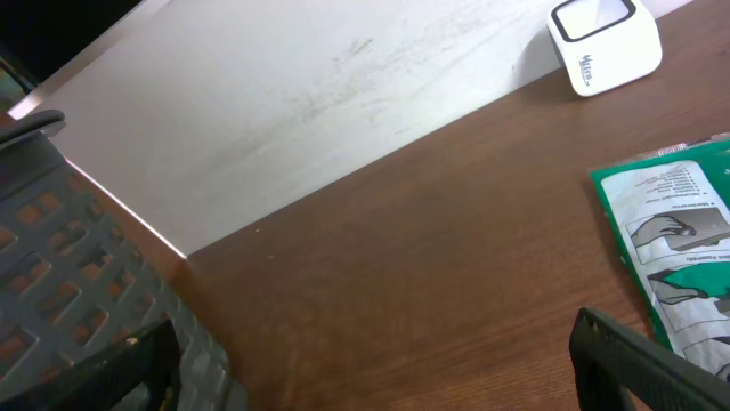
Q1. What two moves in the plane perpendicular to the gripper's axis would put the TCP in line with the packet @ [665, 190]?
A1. 21.7 centimetres right, 3.4 centimetres down

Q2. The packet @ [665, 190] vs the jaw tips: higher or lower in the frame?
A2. higher

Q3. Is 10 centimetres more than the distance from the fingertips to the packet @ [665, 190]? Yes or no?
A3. no

